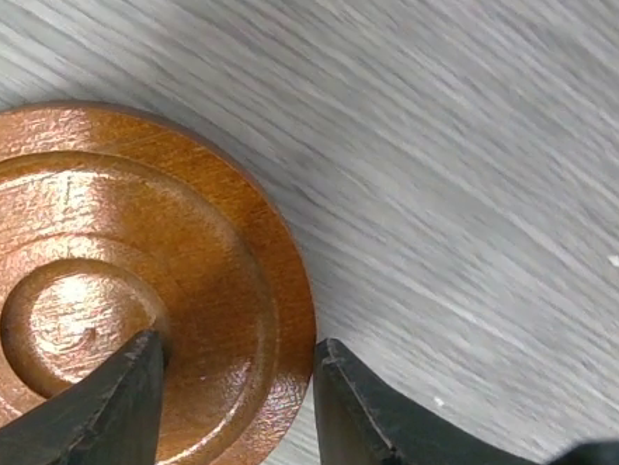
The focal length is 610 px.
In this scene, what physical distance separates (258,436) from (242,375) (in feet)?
0.058

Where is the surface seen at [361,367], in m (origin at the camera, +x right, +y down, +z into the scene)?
(0.010, 0.026, 0.119)

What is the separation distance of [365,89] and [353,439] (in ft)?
0.262

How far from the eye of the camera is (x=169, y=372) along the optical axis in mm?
143

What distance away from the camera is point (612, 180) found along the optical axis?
0.155 metres

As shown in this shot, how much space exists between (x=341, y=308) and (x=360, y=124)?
4.6 cm

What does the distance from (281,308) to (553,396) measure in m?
0.086

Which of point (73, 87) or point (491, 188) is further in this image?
point (491, 188)

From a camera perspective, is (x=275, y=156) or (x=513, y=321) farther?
(x=513, y=321)

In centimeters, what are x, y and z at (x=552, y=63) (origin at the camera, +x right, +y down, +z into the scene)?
(5.3, -3.7, 14.3)

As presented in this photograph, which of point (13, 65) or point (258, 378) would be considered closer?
point (13, 65)

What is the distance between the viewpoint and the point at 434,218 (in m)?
0.150

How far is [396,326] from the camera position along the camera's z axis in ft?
0.520

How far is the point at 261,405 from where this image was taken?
0.148m

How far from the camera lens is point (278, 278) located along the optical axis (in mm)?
139

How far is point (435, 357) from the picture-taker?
0.163 metres

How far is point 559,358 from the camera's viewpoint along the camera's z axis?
0.555ft

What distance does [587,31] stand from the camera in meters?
0.142

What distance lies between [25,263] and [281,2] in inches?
3.11

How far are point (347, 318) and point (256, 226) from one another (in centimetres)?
3.8

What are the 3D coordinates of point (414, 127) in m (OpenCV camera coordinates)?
(0.023, -0.024, 0.143)
